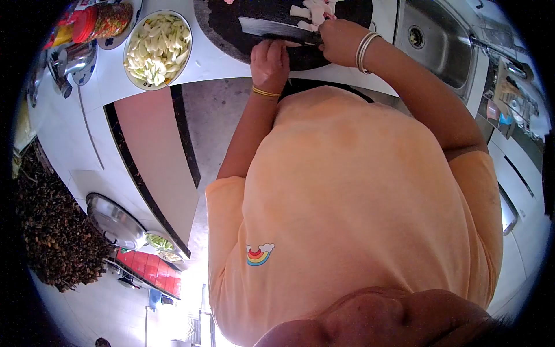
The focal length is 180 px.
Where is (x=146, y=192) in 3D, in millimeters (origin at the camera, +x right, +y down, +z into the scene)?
(-634, 83, 629)

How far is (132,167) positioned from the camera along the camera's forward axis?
0.516 metres

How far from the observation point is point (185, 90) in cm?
100.0

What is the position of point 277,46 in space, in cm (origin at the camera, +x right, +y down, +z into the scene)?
(-1.2, -23.3, 26.1)

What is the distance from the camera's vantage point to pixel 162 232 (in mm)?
743

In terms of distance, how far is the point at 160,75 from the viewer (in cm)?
27.7

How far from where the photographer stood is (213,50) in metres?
0.311

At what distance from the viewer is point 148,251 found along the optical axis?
0.834 metres

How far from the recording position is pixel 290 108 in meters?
0.319

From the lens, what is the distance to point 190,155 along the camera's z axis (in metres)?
1.323

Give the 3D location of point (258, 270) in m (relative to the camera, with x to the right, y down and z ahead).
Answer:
(-0.026, 0.097, 0.160)

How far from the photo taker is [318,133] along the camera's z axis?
0.624ft
